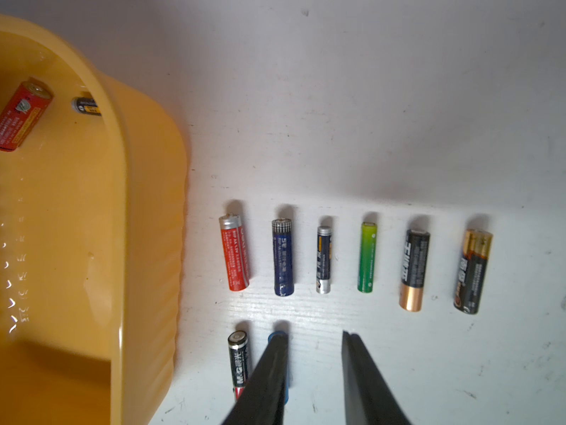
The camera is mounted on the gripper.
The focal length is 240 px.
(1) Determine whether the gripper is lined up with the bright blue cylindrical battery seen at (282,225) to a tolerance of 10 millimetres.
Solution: No.
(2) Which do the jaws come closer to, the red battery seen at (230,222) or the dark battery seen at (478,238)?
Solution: red battery
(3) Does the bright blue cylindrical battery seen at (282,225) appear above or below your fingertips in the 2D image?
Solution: Above.
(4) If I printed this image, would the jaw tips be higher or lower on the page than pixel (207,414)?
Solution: Higher.
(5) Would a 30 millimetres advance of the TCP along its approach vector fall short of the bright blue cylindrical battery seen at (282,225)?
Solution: Yes.
